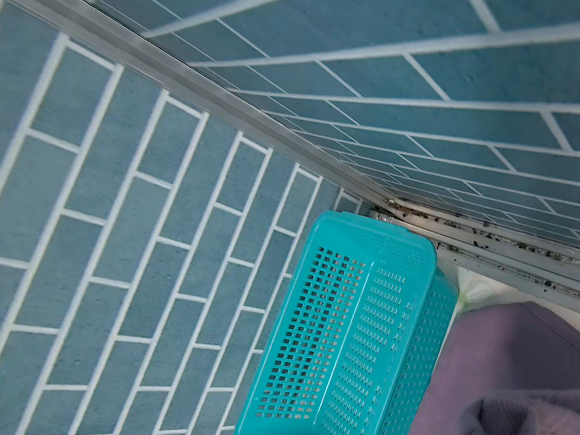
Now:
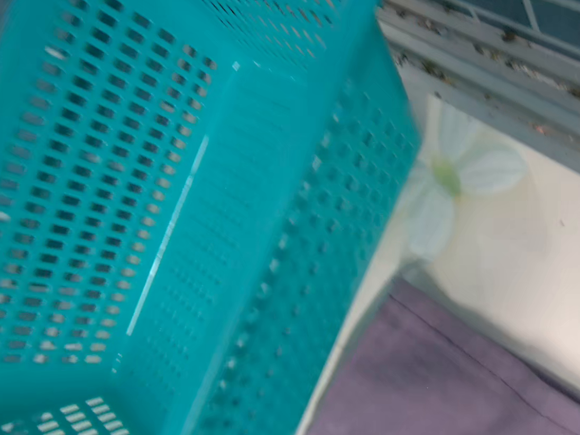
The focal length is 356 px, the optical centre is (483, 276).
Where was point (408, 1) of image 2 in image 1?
[438, 213]
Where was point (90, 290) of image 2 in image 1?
[300, 379]
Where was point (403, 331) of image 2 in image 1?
[451, 372]
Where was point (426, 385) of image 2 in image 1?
[463, 395]
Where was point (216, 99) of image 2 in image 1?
[357, 280]
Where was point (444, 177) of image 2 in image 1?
[461, 298]
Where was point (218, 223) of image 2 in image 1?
[361, 338]
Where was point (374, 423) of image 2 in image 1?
[442, 420]
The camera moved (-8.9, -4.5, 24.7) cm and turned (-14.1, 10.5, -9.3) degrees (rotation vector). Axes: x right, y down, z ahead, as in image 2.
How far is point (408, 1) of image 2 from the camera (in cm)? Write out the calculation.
Match in image 1: (438, 213)
Lens distortion: small, but non-square pixels can throw off triangulation
Estimated depth ≈ 30.2 cm
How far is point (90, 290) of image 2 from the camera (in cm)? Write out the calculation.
Match in image 1: (300, 379)
Lens distortion: small, but non-square pixels can throw off triangulation
Estimated depth ≈ 27.4 cm
